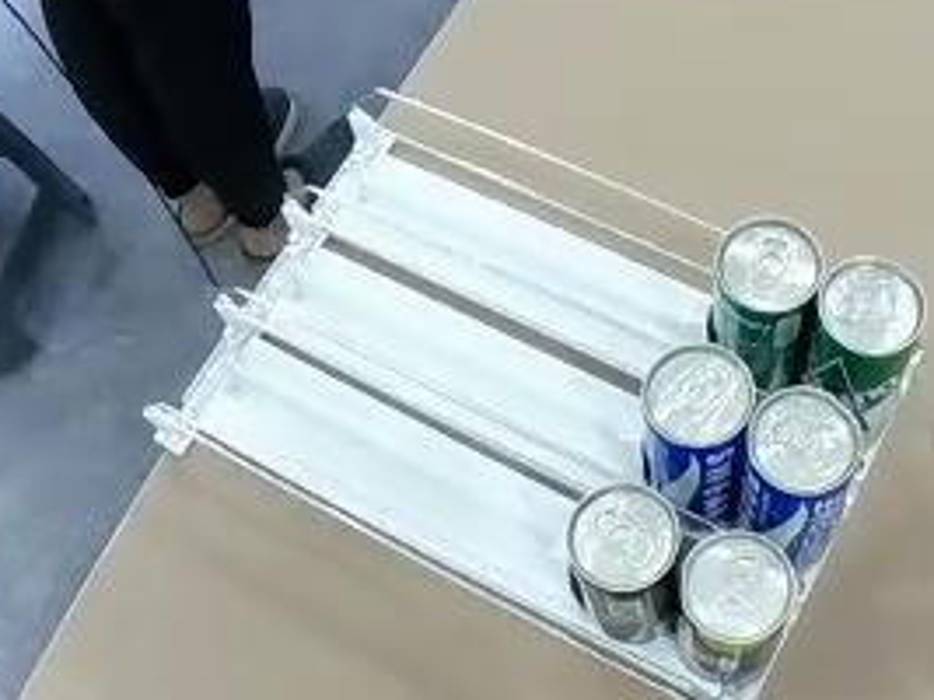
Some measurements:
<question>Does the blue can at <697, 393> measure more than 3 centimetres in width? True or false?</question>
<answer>True.</answer>
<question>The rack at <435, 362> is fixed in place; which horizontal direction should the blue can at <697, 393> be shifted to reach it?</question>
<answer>Left.</answer>
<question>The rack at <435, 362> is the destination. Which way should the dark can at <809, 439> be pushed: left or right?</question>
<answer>Left.</answer>
